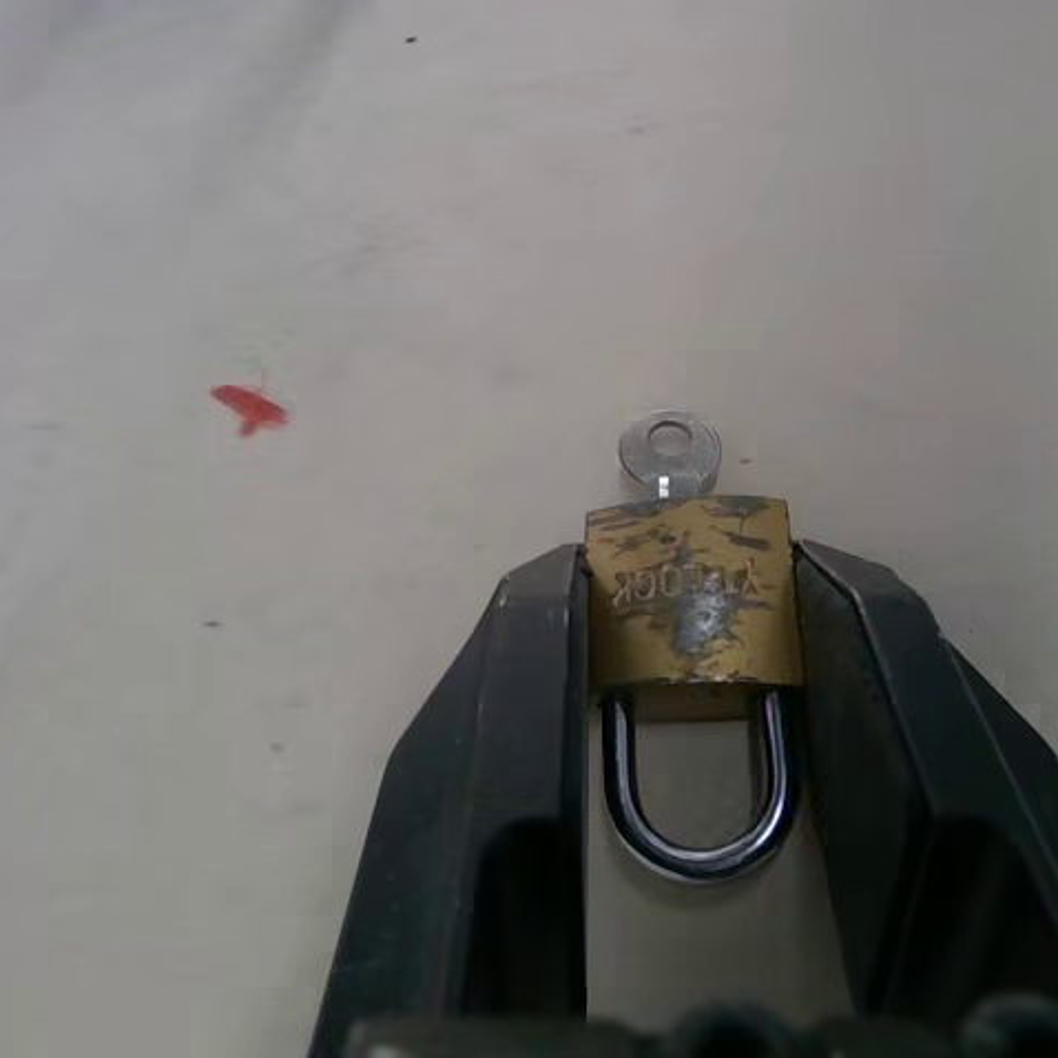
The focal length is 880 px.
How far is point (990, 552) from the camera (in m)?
0.094
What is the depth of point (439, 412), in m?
0.115
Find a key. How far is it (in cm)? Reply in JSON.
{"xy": [671, 459], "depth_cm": 10.5}
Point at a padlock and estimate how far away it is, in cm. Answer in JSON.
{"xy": [687, 618], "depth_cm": 9.0}
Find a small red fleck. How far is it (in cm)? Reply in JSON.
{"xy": [251, 403], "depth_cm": 12.2}
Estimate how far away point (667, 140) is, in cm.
13.8
